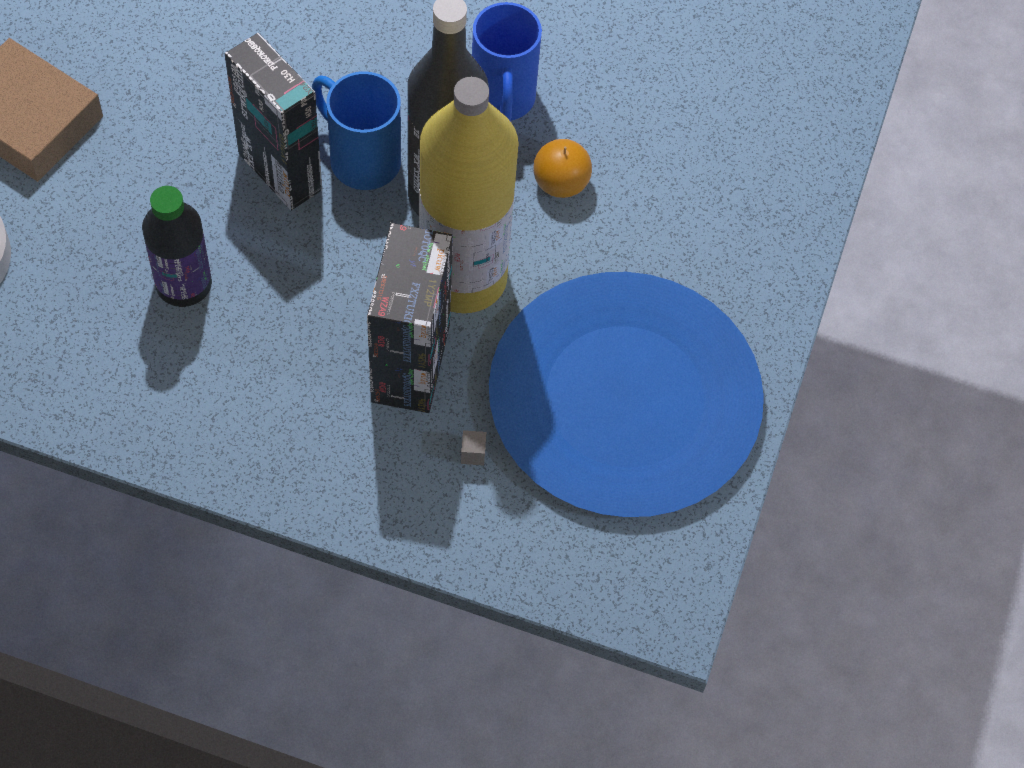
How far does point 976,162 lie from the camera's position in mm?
2793

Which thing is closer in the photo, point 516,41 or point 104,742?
point 104,742

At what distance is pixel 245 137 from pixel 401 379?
319 mm

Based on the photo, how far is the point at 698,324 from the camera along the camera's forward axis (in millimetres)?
1930

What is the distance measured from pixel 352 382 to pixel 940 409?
39.99 inches

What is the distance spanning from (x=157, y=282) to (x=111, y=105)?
0.791 ft

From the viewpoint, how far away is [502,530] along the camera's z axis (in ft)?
6.013

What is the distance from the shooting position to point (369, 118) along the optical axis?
78.98 inches

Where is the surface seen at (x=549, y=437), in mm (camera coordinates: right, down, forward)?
(36, 51, 1871)

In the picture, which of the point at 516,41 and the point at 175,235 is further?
the point at 516,41

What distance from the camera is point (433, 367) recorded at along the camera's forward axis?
1.834 m

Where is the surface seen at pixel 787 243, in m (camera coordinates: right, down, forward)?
(0.280, -0.143, 1.992)

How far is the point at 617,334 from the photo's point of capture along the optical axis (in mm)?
1930

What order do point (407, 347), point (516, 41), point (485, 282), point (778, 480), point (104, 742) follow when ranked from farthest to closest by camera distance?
point (778, 480)
point (516, 41)
point (485, 282)
point (407, 347)
point (104, 742)

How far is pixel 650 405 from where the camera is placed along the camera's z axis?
6.218 feet

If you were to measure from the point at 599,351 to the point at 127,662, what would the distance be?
0.822 m

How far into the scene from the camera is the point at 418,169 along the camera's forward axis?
1.913 m
